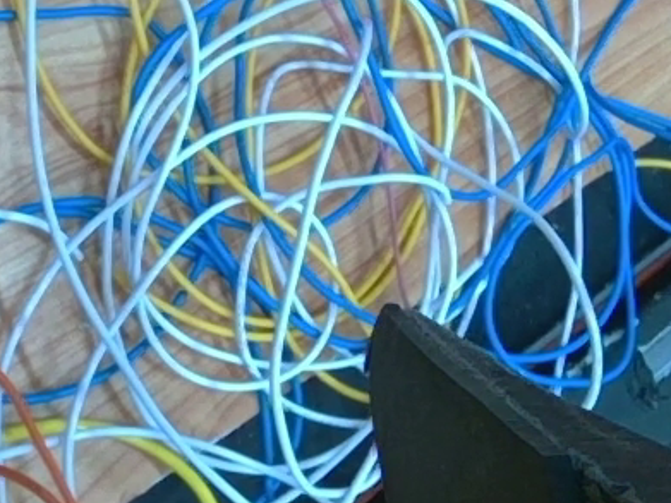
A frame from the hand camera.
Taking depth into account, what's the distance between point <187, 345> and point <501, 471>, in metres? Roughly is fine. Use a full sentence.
Between point <187, 345> and point <501, 471>, the distance is 0.14 m.
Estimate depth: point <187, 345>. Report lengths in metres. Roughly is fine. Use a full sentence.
The distance between the lens and point <187, 345> is 0.24 m.
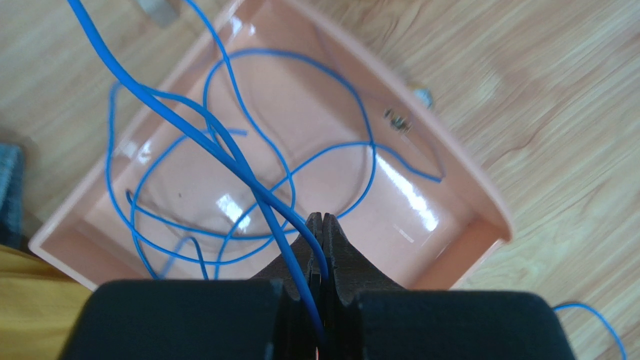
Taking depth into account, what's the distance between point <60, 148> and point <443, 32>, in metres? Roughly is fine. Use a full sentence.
Between point <60, 148> and point <443, 32>, the distance is 0.23 m.
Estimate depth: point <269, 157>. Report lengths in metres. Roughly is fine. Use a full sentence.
The distance between the lens and point <269, 157> is 0.19 m.
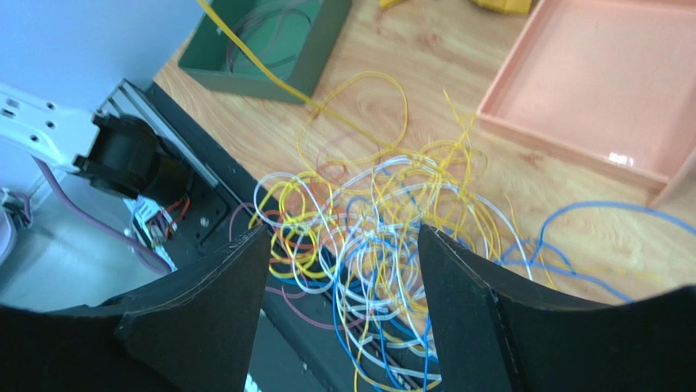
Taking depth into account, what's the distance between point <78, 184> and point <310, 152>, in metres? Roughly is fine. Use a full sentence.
Between point <78, 184> and point <310, 152>, the distance is 0.45 m.
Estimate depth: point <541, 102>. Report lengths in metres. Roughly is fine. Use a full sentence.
The distance between the lens and point <541, 102> is 0.35 m.
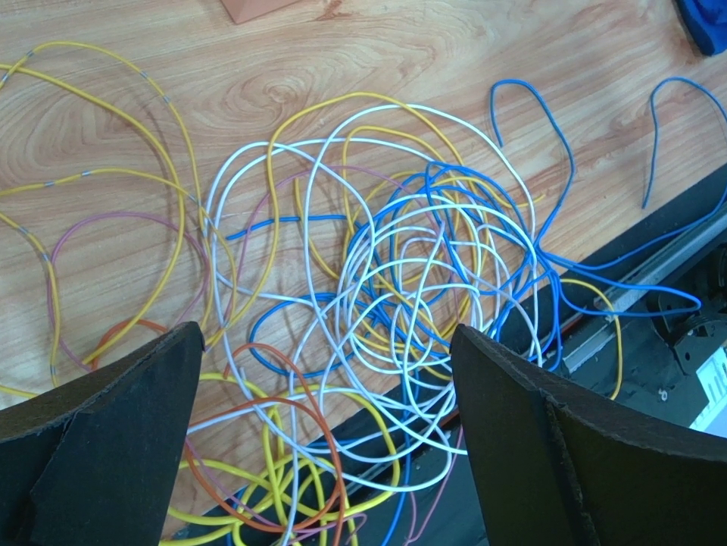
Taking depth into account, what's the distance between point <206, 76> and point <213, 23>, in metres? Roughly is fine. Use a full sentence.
Between point <206, 76> and point <213, 23>, the distance is 0.03 m.
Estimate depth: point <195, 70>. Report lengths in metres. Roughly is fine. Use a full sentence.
The distance between the lens and point <195, 70> is 0.23 m.
